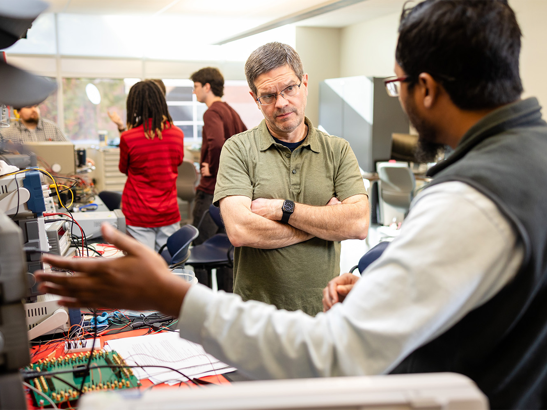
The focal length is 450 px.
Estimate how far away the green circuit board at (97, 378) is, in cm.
115.0
